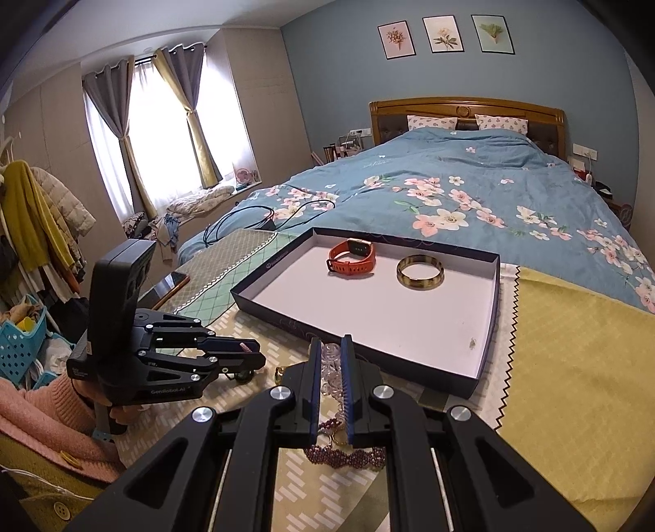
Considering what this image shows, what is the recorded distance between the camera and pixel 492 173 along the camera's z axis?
89.6 centimetres

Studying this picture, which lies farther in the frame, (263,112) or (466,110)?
(263,112)

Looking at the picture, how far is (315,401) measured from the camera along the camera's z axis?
7.7cm

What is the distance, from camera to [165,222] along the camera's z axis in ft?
5.869

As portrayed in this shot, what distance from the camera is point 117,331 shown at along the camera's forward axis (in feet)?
0.416

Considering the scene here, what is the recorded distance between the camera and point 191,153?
2.071m

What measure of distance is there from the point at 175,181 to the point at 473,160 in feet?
8.389

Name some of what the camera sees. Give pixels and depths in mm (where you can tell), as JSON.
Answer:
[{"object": "box", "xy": [486, 310], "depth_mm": 236}, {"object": "phone", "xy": [172, 286], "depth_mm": 415}, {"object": "black cable", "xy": [272, 213]}]

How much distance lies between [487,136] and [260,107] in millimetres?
2171

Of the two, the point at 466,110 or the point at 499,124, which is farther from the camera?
the point at 466,110

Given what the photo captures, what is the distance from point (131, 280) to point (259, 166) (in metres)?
2.603

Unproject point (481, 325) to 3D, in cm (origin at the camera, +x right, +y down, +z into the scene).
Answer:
(15.7, 4.3, 22.4)

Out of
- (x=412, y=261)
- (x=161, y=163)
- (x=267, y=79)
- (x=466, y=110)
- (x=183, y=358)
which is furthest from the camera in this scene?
(x=267, y=79)

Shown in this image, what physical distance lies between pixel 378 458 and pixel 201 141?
2791mm

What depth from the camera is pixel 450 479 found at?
0.151 feet

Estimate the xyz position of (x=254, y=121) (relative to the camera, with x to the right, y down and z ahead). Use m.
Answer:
(-0.769, -1.665, 2.111)

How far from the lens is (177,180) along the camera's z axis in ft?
6.785

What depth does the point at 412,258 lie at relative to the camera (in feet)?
1.084
